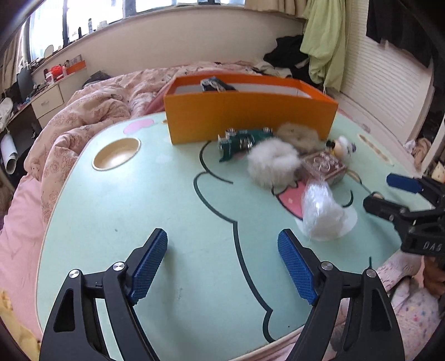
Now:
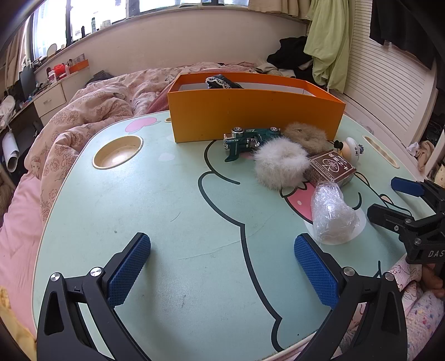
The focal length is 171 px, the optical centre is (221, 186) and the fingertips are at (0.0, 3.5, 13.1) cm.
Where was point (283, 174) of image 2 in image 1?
[274, 173]
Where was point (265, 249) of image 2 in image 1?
[256, 245]
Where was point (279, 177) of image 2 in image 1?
[270, 176]
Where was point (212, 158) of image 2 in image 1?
[206, 159]
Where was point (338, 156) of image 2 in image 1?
[329, 155]
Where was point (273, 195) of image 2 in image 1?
[265, 193]
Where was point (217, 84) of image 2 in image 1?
[211, 86]
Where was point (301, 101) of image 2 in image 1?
[294, 102]
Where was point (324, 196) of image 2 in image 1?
[313, 194]
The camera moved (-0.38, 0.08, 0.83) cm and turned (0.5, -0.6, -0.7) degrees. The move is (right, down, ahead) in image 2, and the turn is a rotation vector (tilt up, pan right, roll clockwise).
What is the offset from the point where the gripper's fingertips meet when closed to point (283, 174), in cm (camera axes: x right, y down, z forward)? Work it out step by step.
Same point in image 1: (274, 173)
Lens distortion: small
Without the rotation = (274, 173) rotated by (-0.5, 0.6, 0.7) degrees = (276, 175)
Parallax in x = 276 − 283 = -7 px, too small to triangulate
Depth by eye ≈ 13.8 cm
Right of the camera ≈ 5.2 cm
Down from the camera ≈ -1.0 cm
Offset = (right, down, depth) − fingertips = (5.2, -1.0, 13.8) − (0.0, 3.5, 13.1) = (5.2, -4.5, 0.7) cm
Between the fingers? no
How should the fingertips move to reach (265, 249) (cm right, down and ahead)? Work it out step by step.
Same point in image 1: (256, 245)
Lens distortion: small
Without the rotation = (256, 245) rotated by (-0.5, 0.6, 0.7) degrees = (257, 247)
Parallax in x = 257 − 265 = -8 px, too small to triangulate
Depth by eye ≈ 11.1 cm
Right of the camera ≈ 3.1 cm
Down from the camera ≈ 4.4 cm
Offset = (right, down, depth) − fingertips = (3.1, 4.4, 11.1) − (0.0, 3.5, 13.1) = (3.1, 0.9, -2.0) cm
Between the fingers? maybe
